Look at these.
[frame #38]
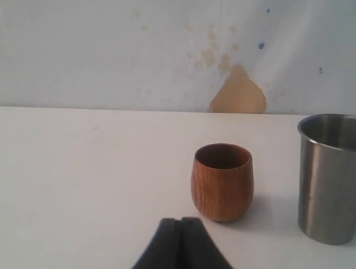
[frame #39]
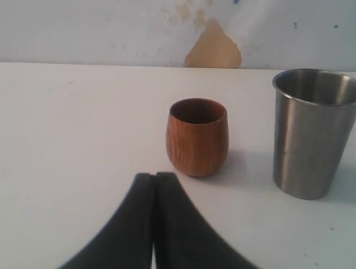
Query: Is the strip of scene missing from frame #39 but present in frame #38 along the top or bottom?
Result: top
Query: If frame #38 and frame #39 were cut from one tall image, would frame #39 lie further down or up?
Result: down
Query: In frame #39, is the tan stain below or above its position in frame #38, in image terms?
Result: above
